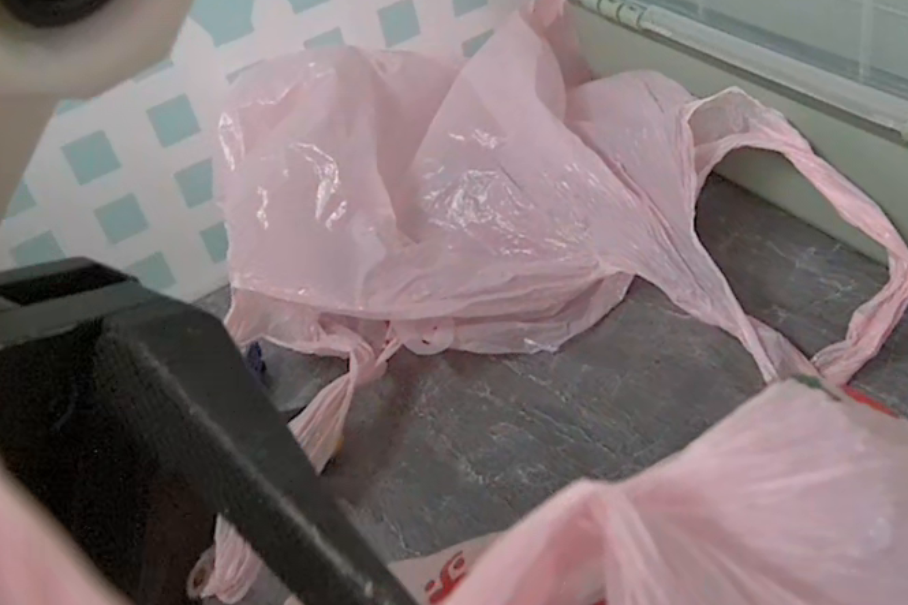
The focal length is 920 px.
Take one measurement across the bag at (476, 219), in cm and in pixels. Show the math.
True size ≈ 32.2 cm
Edge pixels: (228, 258), (829, 164)
Apparent size = sqrt((829 - 228)^2 + (258 - 164)^2) = 608 px
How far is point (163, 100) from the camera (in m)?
0.639
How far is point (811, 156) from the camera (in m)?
0.464
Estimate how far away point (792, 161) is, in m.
0.467
